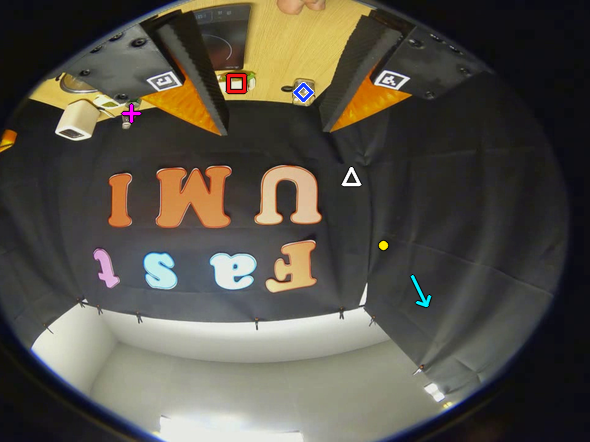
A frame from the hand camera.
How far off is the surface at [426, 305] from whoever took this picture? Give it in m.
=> Maybe 0.561 meters.
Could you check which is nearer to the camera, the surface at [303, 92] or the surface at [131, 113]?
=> It looks like the surface at [131, 113] is nearer.
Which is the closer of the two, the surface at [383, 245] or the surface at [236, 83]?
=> The surface at [236, 83], I think.
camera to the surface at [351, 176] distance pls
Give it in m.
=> 0.932 meters from the camera.
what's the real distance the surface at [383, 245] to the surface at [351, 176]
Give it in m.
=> 0.416 meters
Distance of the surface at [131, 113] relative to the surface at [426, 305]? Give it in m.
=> My estimate is 1.295 meters.
